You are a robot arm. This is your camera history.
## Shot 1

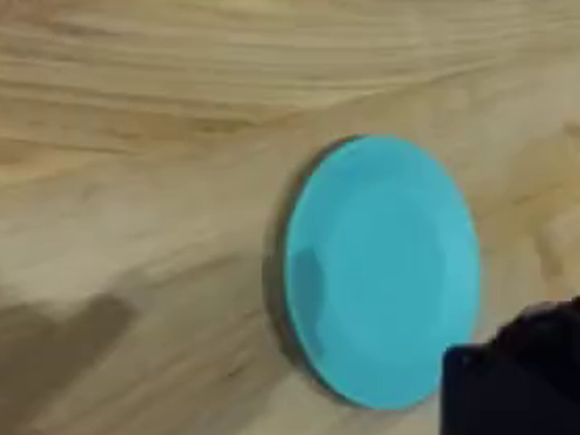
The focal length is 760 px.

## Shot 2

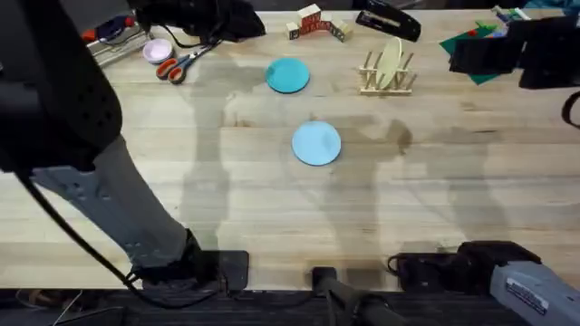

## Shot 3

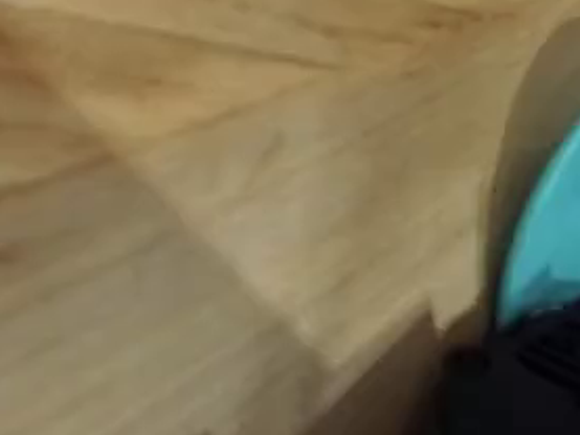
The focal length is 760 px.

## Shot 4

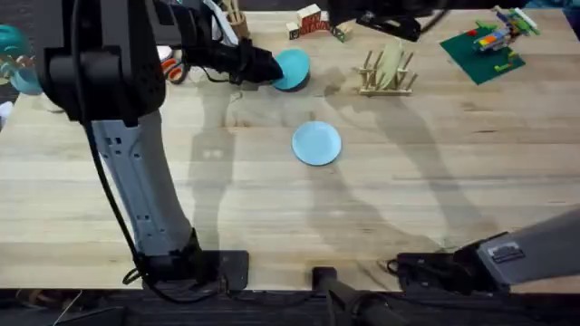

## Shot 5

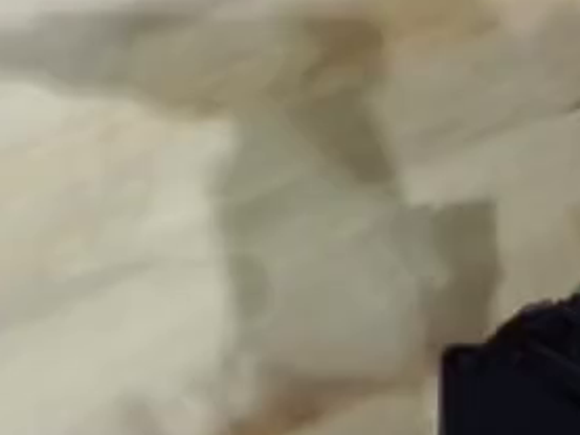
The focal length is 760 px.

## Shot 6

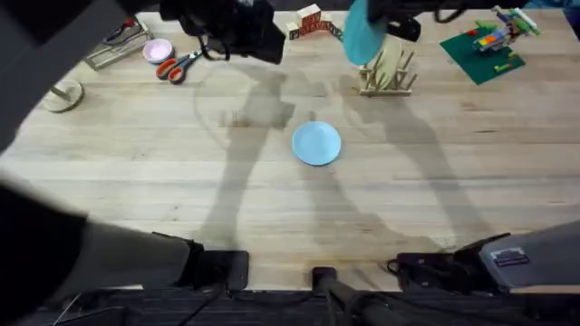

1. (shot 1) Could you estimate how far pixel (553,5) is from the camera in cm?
42.8
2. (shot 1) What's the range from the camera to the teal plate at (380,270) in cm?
31.9
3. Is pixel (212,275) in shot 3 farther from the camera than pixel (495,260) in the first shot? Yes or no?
no
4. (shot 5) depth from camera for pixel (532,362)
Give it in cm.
15.7
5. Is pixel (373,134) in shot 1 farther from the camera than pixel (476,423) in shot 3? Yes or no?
yes
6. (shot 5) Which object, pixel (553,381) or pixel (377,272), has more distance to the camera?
pixel (377,272)
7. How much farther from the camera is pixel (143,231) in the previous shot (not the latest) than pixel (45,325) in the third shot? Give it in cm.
23.9
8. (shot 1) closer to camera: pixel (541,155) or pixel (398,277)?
pixel (398,277)
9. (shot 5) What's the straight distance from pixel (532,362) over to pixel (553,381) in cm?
0.7
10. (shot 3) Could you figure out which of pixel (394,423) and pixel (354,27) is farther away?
pixel (394,423)
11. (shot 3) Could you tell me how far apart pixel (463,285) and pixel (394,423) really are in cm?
3.4
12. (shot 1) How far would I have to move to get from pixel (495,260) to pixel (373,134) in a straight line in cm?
10.0
